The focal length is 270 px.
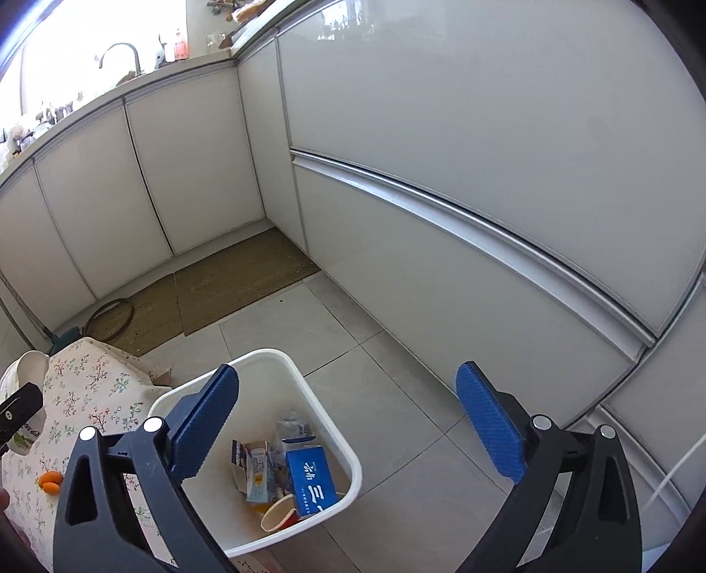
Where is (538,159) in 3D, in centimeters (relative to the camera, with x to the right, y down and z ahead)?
(16.6, -11.4, 17.1)

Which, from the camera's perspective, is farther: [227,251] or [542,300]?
[227,251]

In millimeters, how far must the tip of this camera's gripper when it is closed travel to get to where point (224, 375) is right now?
60

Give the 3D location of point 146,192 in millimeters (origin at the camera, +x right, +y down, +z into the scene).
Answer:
(-685, -338, 698)

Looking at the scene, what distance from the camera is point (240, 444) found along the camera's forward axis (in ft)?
1.290

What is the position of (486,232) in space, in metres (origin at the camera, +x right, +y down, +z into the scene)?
(0.151, -0.064, 0.263)

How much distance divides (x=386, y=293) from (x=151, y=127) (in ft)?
2.916

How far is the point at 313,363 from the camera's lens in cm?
62.6

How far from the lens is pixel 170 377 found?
23.49 inches

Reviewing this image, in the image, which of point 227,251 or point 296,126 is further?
point 227,251

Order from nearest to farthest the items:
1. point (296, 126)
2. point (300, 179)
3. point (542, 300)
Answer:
point (542, 300), point (296, 126), point (300, 179)

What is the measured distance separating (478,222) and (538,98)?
0.492ft

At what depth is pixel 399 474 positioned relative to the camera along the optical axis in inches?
16.60

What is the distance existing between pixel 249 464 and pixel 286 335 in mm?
362

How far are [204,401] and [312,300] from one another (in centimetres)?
71.0

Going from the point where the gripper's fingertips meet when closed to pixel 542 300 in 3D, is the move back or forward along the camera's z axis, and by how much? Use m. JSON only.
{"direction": "forward", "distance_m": 0.098}

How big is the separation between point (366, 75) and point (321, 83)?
0.421ft

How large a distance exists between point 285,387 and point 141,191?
0.839 m

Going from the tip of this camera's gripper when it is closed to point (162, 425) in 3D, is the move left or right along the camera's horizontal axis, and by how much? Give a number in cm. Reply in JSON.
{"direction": "left", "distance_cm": 5.5}

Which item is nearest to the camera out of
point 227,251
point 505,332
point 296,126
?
point 505,332

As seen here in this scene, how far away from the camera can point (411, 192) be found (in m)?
0.327

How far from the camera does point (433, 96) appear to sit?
8.93 inches

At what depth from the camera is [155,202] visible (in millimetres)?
737

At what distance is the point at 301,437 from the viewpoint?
379 millimetres

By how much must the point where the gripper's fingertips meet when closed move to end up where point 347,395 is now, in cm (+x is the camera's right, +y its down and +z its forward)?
(0.0, 18.7, 42.8)

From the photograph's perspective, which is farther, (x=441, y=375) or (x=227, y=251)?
(x=227, y=251)

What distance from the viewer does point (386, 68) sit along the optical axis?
0.817 ft
